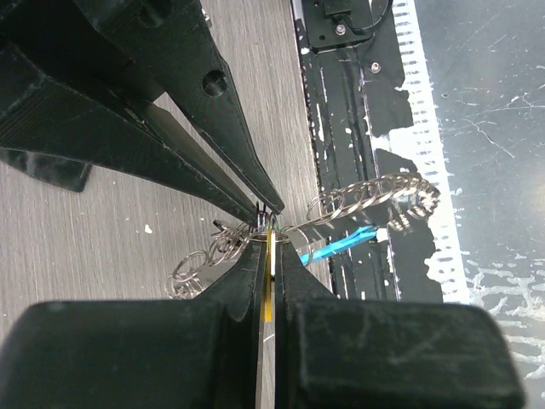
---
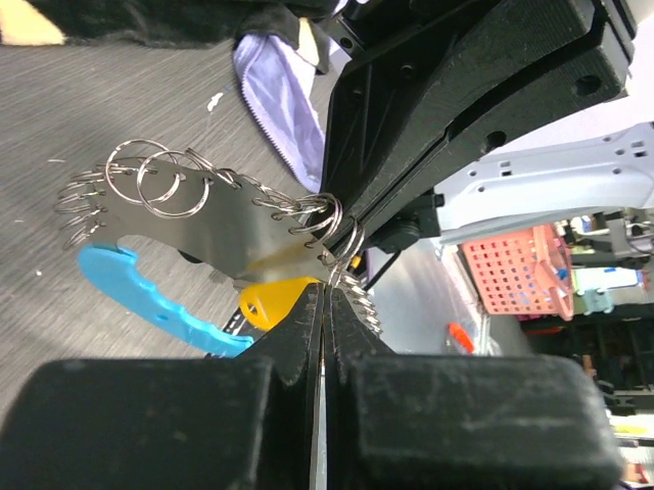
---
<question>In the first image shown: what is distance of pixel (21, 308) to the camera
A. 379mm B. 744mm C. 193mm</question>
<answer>A.</answer>
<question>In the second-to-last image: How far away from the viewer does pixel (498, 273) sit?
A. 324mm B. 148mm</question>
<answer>A.</answer>
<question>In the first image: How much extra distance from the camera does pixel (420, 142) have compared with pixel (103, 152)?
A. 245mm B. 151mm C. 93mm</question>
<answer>A.</answer>
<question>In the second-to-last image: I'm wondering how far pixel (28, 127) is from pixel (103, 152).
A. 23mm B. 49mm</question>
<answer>A.</answer>
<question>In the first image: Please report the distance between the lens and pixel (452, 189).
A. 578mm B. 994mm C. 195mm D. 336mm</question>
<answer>D.</answer>
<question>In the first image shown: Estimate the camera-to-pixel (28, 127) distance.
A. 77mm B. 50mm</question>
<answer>A.</answer>
